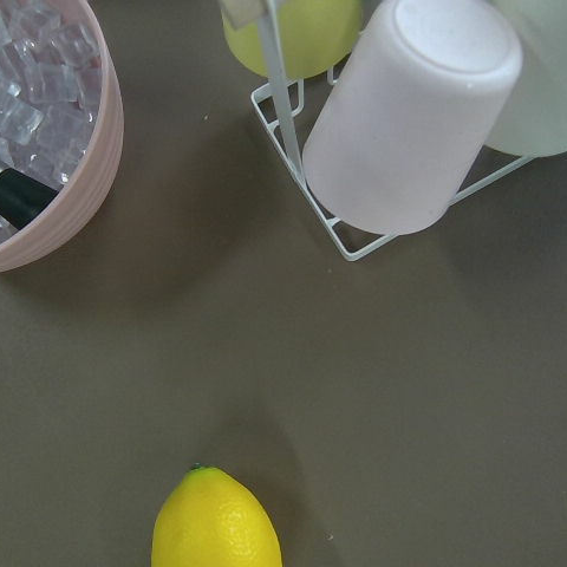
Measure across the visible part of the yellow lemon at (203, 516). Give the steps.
Actual size ≈ 5.8 cm
Endpoints: (158, 516), (267, 516)
Size in pixels = 267 - 158 = 109 px
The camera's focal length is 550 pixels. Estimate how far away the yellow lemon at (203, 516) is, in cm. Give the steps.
Distance = focal length × actual size / size in pixels = 550 × 5.8 / 109 = 29.3 cm
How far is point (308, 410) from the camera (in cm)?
33.5
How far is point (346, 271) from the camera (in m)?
0.35
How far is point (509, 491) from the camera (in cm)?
30.9
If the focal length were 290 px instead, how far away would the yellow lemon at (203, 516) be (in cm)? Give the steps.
Distance = focal length × actual size / size in pixels = 290 × 5.8 / 109 = 15.4 cm
